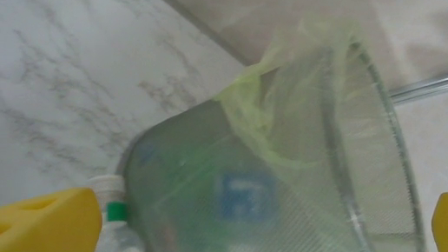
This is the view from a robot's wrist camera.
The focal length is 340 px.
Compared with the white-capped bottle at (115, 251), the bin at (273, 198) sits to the right in the photo.
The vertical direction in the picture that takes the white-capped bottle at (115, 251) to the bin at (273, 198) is up.
